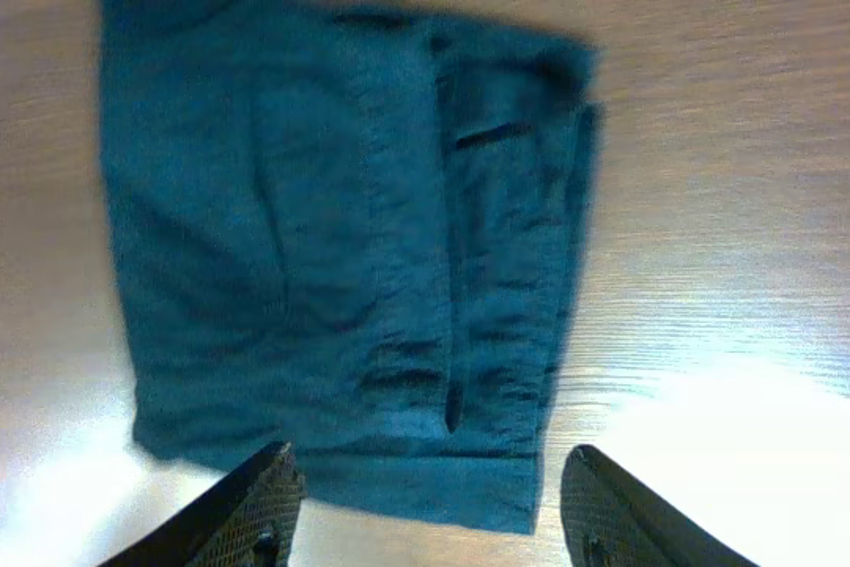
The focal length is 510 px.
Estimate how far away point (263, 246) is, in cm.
32.6
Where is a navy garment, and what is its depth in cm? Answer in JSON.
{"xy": [348, 144], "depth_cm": 30.0}
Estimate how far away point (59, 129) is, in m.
0.345
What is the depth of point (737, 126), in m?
0.260
